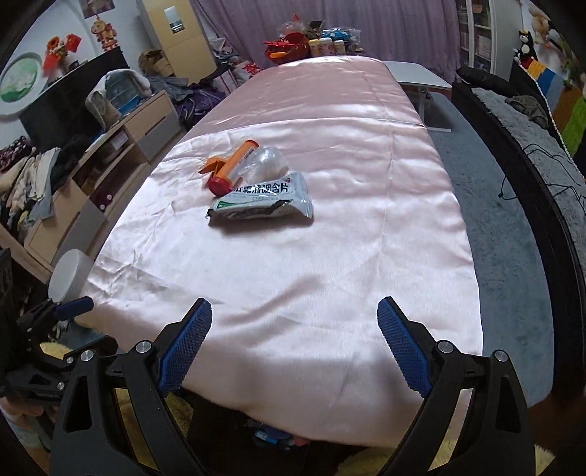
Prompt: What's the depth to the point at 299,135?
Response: 327 millimeters

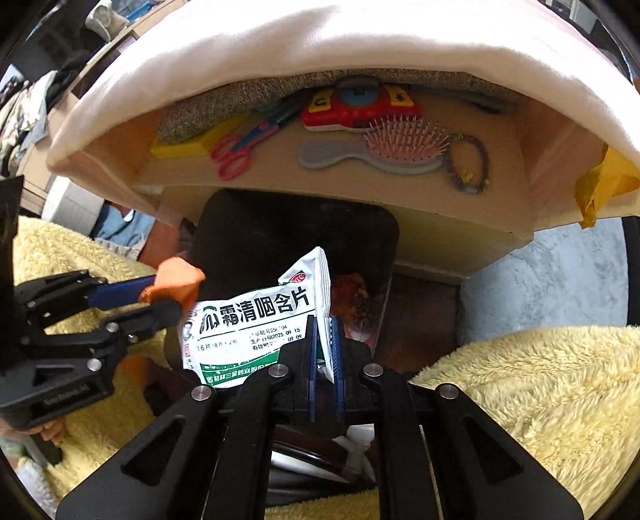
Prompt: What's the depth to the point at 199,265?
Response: 230 millimeters

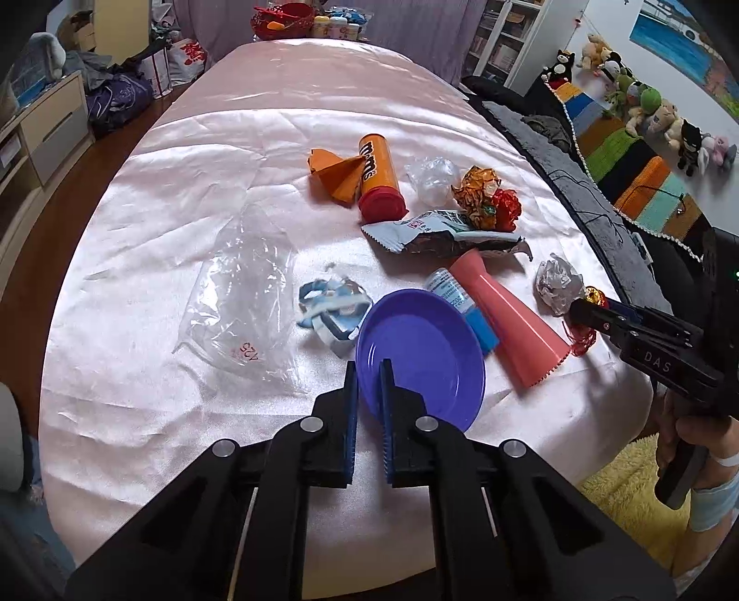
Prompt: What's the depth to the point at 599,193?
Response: 956 millimeters

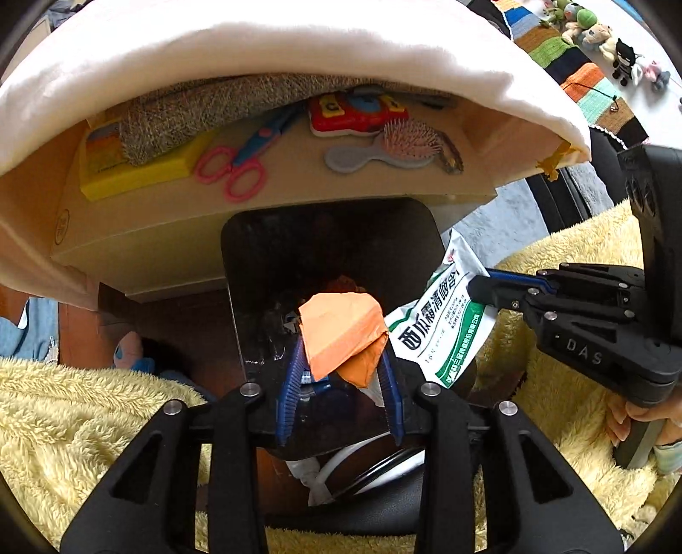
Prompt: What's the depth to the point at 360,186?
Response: 225 millimeters

